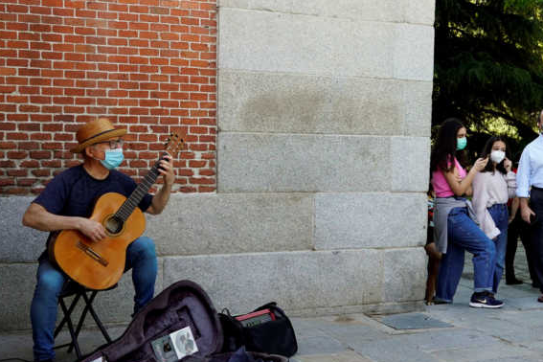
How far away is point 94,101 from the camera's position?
6.66 meters

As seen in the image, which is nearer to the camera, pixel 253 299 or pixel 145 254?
pixel 145 254

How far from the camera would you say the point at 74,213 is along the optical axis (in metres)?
5.39

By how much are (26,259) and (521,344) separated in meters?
3.92

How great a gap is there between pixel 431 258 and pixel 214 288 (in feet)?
7.65

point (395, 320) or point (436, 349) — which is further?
point (395, 320)

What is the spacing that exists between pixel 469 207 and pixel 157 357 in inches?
154

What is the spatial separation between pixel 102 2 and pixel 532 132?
1001cm

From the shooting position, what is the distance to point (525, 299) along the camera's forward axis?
321 inches

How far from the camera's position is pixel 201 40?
6892mm

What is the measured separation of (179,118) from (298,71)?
111 cm

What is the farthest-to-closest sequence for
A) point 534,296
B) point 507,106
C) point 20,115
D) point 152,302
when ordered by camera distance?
point 507,106 > point 534,296 > point 20,115 > point 152,302

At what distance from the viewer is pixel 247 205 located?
7.06 metres

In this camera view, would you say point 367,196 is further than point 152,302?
Yes

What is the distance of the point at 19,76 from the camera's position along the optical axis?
649 cm

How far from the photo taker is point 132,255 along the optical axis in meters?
5.70

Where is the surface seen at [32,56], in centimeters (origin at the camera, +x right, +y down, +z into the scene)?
(-183, -96, 649)

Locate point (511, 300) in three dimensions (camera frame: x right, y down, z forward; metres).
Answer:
(2.48, 1.23, 8.12)

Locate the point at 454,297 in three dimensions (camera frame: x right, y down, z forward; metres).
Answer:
(1.90, 1.21, 8.24)

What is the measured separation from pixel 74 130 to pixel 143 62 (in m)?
0.78

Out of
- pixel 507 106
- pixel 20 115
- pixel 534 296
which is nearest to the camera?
pixel 20 115

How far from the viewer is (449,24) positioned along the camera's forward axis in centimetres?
1442

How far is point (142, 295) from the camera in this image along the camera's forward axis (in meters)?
5.75
